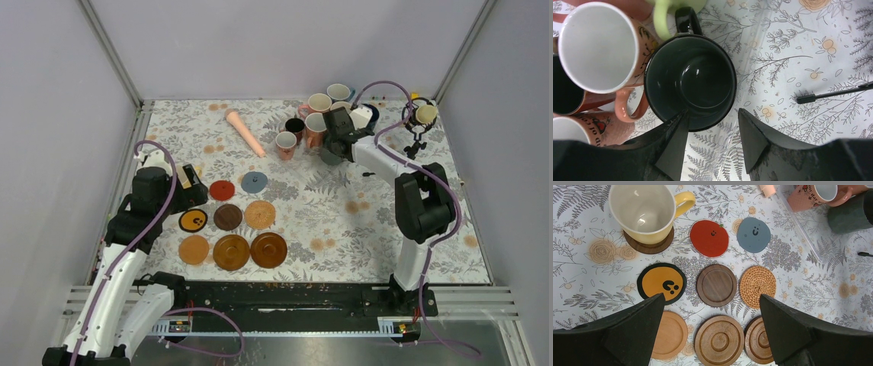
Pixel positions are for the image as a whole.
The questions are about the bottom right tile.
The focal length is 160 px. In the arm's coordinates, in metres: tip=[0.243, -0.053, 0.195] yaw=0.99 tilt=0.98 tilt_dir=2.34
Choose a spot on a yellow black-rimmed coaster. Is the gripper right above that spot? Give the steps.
Yellow black-rimmed coaster: at (661, 282)
Where the gripper would land: (683, 292)
Error right in the image ≈ -0.043 m
Error up in the image ≈ 0.021 m
Image right, in the arm's axes = (cos(yaw), sin(yaw)) = (cos(0.99), sin(0.99)) = (0.549, 0.836)
Image up, in the arm's axes = (-sin(yaw), cos(yaw)) = (-0.836, 0.549)
Move = error right × image right + error up × image up = -0.043 × (0.549, 0.836) + 0.021 × (-0.836, 0.549) = (-0.041, -0.024) m
New position = tip + move = (0.243, -0.053) + (-0.041, -0.024) = (0.202, -0.077) m
Length of the move = √((-0.041)² + (-0.024)²) = 0.048 m
Lined up (within 0.02 m)? 0.048 ≥ 0.02, so no
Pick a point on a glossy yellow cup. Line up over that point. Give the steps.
Glossy yellow cup: at (641, 211)
Where the gripper would land: (683, 292)
Error right in the image ≈ -0.083 m
Error up in the image ≈ 0.151 m
Image right, in the arm's axes = (cos(yaw), sin(yaw)) = (cos(0.99), sin(0.99)) = (0.549, 0.836)
Image up, in the arm's axes = (-sin(yaw), cos(yaw)) = (-0.836, 0.549)
Move = error right × image right + error up × image up = -0.083 × (0.549, 0.836) + 0.151 × (-0.836, 0.549) = (-0.172, 0.014) m
New position = tip + move = (0.243, -0.053) + (-0.172, 0.014) = (0.071, -0.039) m
Length of the move = √((-0.172)² + 0.014²) = 0.173 m
Lined up to begin with (within 0.02 m)? 0.173 ≥ 0.02, so no
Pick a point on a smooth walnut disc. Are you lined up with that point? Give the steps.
Smooth walnut disc: at (716, 285)
Where the gripper would land: (683, 292)
Error right in the image ≈ 0.068 m
Error up in the image ≈ 0.016 m
Image right, in the arm's axes = (cos(yaw), sin(yaw)) = (cos(0.99), sin(0.99)) = (0.549, 0.836)
Image up, in the arm's axes = (-sin(yaw), cos(yaw)) = (-0.836, 0.549)
Move = error right × image right + error up × image up = 0.068 × (0.549, 0.836) + 0.016 × (-0.836, 0.549) = (0.024, 0.066) m
New position = tip + move = (0.243, -0.053) + (0.024, 0.066) = (0.267, 0.013) m
Length of the move = √(0.024² + 0.066²) = 0.070 m
Lined up (within 0.02 m)? 0.070 ≥ 0.02, so no
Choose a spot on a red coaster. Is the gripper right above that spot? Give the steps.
Red coaster: at (709, 237)
Where the gripper would land: (683, 292)
Error right in the image ≈ 0.050 m
Error up in the image ≈ 0.117 m
Image right, in the arm's axes = (cos(yaw), sin(yaw)) = (cos(0.99), sin(0.99)) = (0.549, 0.836)
Image up, in the arm's axes = (-sin(yaw), cos(yaw)) = (-0.836, 0.549)
Move = error right × image right + error up × image up = 0.050 × (0.549, 0.836) + 0.117 × (-0.836, 0.549) = (-0.070, 0.106) m
New position = tip + move = (0.243, -0.053) + (-0.070, 0.106) = (0.173, 0.053) m
Length of the move = √((-0.070)² + 0.106²) = 0.127 m
Lined up (within 0.02 m)? 0.127 ≥ 0.02, so no
